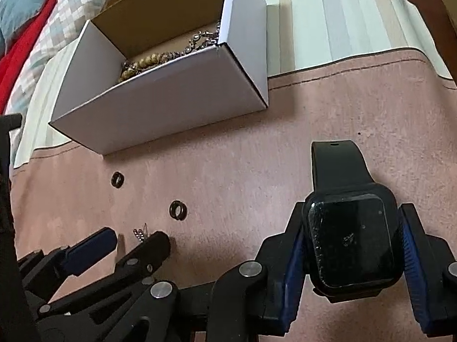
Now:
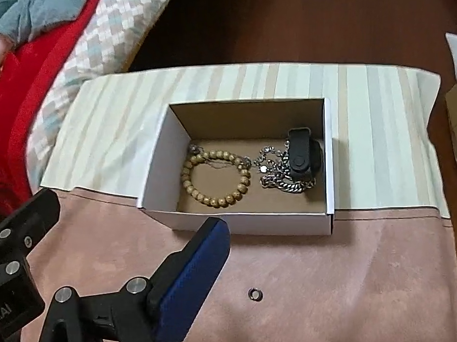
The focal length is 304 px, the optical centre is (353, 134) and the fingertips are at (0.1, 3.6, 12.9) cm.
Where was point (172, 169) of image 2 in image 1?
[97, 84]
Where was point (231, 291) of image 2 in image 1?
[153, 214]
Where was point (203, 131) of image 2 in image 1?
[133, 42]
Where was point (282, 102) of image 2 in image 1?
out of view
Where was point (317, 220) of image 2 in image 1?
[215, 57]
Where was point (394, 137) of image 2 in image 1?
out of view
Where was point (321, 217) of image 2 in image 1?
[217, 51]
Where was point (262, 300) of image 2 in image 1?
[186, 217]
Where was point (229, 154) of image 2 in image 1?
[156, 54]
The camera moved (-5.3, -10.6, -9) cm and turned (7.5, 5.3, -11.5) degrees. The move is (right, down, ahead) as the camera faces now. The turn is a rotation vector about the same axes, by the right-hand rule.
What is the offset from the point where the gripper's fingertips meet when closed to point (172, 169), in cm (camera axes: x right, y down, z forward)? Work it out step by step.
In image 1: (97, 84)
Lens distortion: too large to triangulate
Depth by eye ≈ 28.7 cm
Right of the camera ≈ -19.7 cm
Down from the camera ≈ 3.8 cm
From the fingertips = (right, down, depth) - fingertips = (-19.7, 3.8, 28.7) - (0.1, 3.6, 12.9) = (-19.8, 0.2, 15.8) cm
Between the fingers? no
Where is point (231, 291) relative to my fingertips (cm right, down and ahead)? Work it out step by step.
In image 1: (153, 214)
Lens distortion: too large to triangulate
Depth by eye ≈ 25.2 cm
Right of the camera ≈ -12.0 cm
Down from the camera ≈ 15.4 cm
From the fingertips = (right, down, depth) - fingertips = (-12.0, 15.4, 25.2) - (0.1, 3.6, 12.9) = (-12.1, 11.8, 12.3) cm
Between the fingers? no
